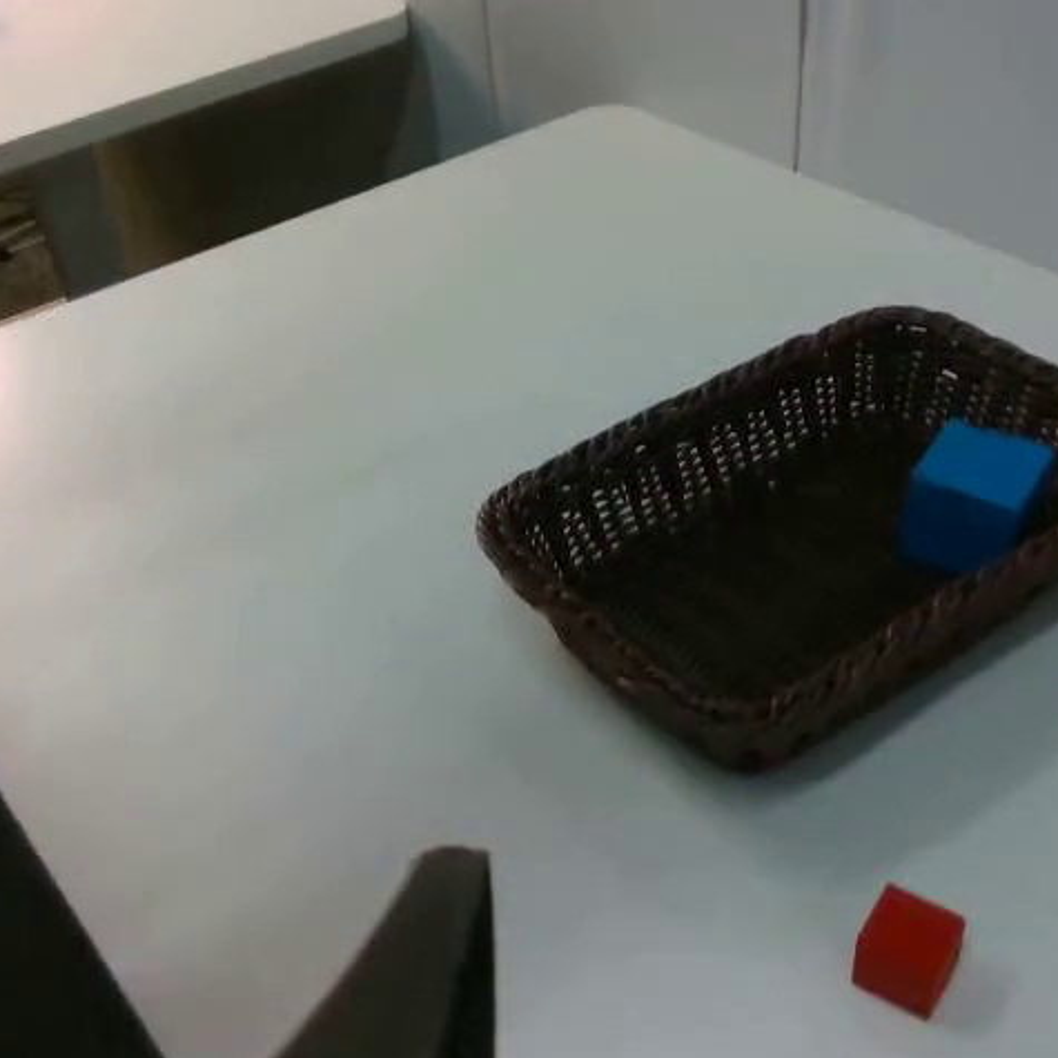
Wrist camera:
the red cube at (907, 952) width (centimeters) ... 3.3
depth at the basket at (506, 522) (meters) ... 0.609
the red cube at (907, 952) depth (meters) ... 0.461
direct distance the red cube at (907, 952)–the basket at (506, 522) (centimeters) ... 25.4
